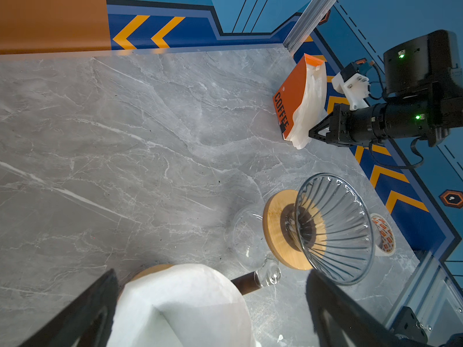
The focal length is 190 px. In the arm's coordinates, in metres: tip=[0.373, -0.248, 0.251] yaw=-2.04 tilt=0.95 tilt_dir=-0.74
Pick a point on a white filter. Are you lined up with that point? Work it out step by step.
White filter: pixel (183, 303)
Spot straight below the gripper: (183, 277)
Offset right in the picture ≈ 0.014 m
Offset up in the picture ≈ -0.022 m
Picture right, in the arm's axes = (cos(yaw), sin(yaw)) = (cos(-2.04), sin(-2.04)) = (-0.452, -0.892)
Picture up, in the arm's axes = (-sin(yaw), cos(yaw)) = (0.892, -0.452)
Move = offset right × picture right + offset up × picture up = 0.014 × (-0.452, -0.892) + (-0.022) × (0.892, -0.452) = (-0.026, -0.003) m
Target = tip + move = (0.373, -0.248) + (-0.026, -0.003) = (0.347, -0.251) m
Distance to move = √((-0.026)² + (-0.003)²) = 0.026 m
Lined up (within 0.02 m)? 0.026 ≥ 0.02, so no
